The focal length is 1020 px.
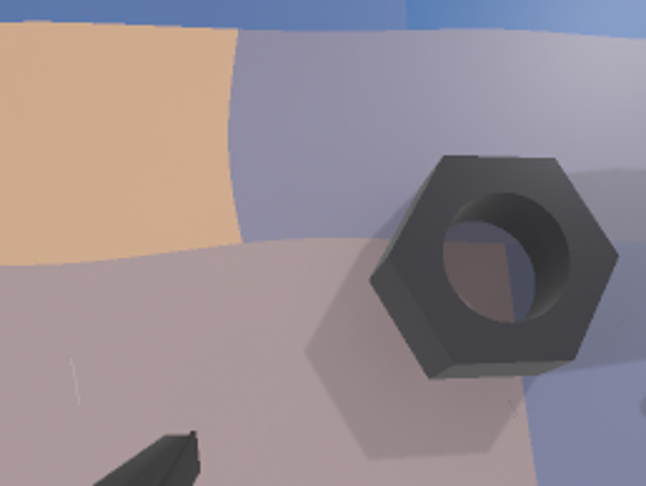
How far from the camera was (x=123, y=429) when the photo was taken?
15.8 centimetres

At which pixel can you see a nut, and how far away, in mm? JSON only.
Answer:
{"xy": [549, 246], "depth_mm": 163}

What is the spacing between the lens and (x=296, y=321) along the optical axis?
0.541 feet

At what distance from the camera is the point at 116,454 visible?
0.515ft

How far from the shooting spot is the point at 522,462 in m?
0.16

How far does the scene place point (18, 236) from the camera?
0.535ft

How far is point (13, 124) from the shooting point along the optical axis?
16.7cm
